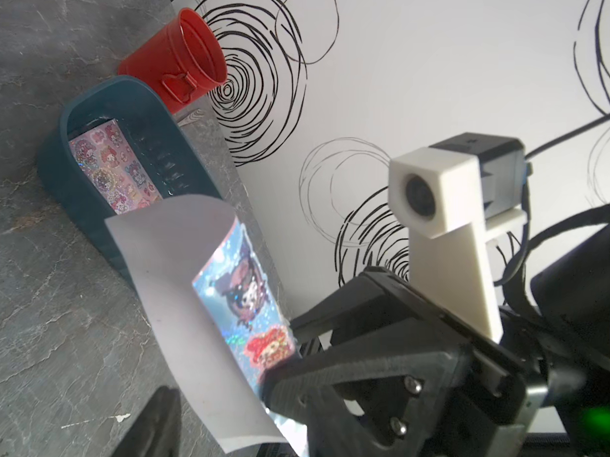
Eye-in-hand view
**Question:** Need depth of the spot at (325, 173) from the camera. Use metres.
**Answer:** About 0.660 m.

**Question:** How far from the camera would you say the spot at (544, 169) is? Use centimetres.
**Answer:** About 58.5 cm.

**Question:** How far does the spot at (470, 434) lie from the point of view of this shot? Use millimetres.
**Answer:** About 166 mm.

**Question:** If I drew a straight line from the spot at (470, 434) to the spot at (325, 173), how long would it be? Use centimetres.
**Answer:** About 52.9 cm.

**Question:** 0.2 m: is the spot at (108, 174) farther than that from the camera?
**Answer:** Yes.

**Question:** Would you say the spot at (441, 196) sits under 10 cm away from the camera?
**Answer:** No.

